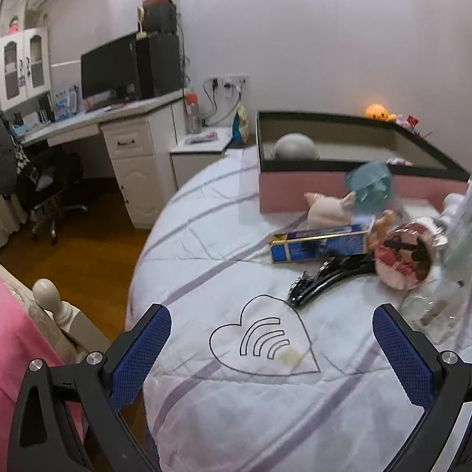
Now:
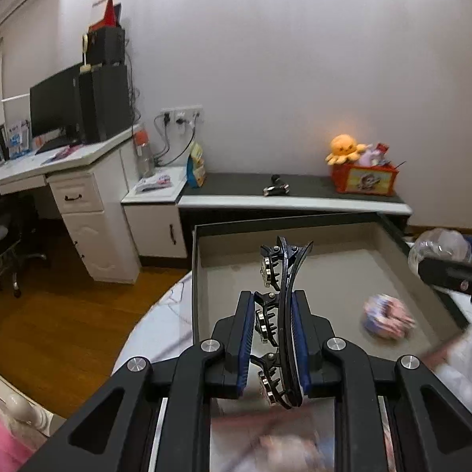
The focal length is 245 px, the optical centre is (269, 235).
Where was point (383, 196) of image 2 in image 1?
hidden
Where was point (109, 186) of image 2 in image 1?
[160, 137]
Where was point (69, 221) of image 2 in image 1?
[119, 167]
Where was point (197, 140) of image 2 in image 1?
[243, 103]
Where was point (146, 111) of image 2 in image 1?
[194, 78]
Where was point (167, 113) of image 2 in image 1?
[215, 79]
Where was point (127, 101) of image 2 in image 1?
[178, 67]
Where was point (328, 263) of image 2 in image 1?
[356, 149]
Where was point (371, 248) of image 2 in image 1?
[392, 149]
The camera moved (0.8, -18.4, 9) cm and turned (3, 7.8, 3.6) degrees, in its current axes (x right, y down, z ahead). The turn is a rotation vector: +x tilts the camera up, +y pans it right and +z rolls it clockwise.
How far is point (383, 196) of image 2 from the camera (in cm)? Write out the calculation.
Same point in image 1: hidden, so can't triangulate
Depth by eye ≈ 122.4 cm
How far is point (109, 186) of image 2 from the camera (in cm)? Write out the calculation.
Same point in image 1: (160, 137)
Lens distortion: too large to triangulate
Depth by eye ≈ 90.6 cm
